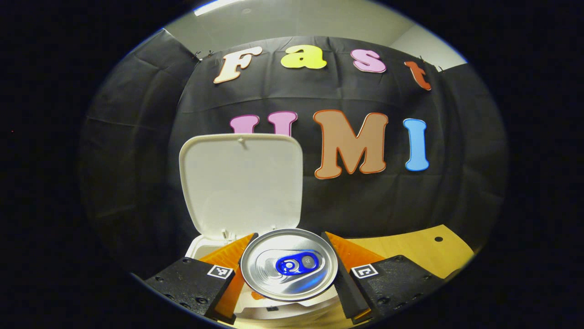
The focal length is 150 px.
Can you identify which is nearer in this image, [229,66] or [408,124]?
[408,124]

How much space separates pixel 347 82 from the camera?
22.97 inches

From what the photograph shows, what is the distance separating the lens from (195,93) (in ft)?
2.491

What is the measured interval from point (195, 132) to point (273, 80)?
1.982ft

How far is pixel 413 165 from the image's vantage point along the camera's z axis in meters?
0.498

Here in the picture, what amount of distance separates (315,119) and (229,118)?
0.516 m

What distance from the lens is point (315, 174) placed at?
70.6cm

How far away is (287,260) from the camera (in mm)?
96

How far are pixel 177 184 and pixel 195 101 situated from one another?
0.672 meters

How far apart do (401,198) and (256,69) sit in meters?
1.138

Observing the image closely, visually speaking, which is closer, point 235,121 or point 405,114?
point 405,114

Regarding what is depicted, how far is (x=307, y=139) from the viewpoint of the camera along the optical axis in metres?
0.688

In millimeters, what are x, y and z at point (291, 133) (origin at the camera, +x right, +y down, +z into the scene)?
(0, -183, 703)

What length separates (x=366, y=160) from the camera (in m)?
0.620

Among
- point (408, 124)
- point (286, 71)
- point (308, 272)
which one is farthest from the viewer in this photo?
point (286, 71)

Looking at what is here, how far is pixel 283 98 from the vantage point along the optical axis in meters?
0.680

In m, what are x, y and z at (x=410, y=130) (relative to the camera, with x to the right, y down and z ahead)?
(0.560, -0.188, 0.491)

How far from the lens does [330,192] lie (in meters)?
0.688

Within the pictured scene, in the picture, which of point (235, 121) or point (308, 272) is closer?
point (308, 272)

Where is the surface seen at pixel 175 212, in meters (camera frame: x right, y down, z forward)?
(-0.792, 0.365, 0.703)

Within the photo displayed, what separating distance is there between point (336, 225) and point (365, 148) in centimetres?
47.7

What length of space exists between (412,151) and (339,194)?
1.444 ft

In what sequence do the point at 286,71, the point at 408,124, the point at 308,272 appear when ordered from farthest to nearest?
the point at 286,71, the point at 408,124, the point at 308,272
